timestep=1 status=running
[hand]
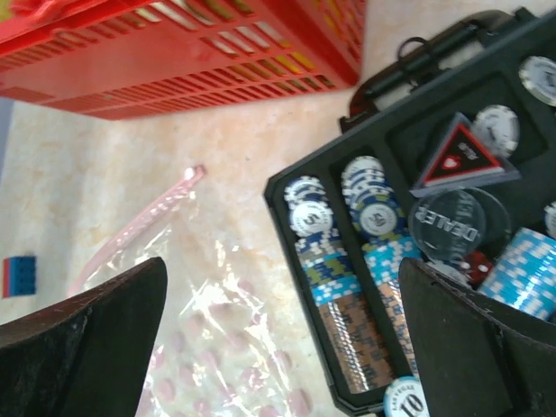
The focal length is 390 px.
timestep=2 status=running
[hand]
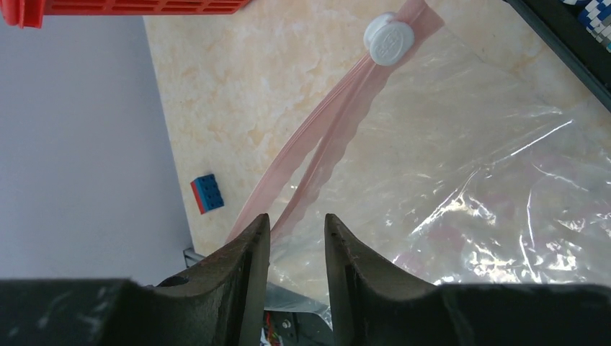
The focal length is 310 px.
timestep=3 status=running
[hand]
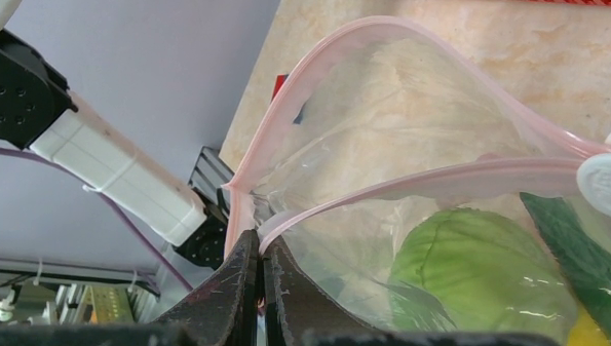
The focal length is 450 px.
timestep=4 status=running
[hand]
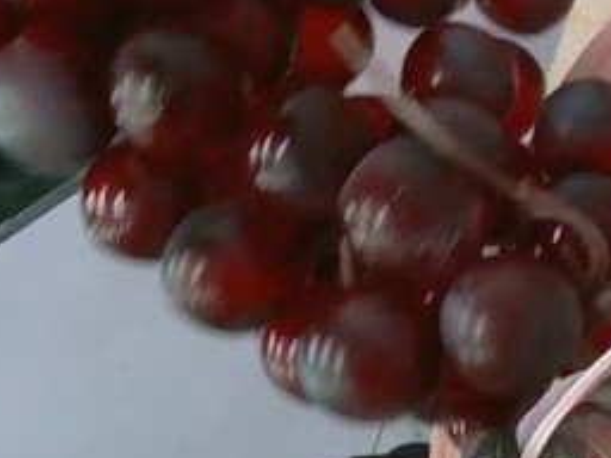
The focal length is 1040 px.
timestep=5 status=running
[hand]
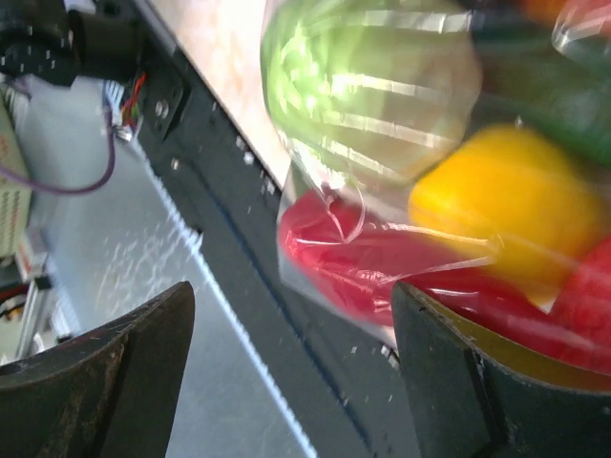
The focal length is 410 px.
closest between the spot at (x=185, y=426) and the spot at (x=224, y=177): The spot at (x=224, y=177)
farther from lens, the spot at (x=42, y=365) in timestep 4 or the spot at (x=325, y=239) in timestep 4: The spot at (x=42, y=365) in timestep 4
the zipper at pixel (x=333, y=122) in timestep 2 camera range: 34.3 cm
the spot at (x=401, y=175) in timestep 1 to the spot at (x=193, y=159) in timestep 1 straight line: 27.9 cm
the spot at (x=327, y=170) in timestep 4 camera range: 16.1 cm
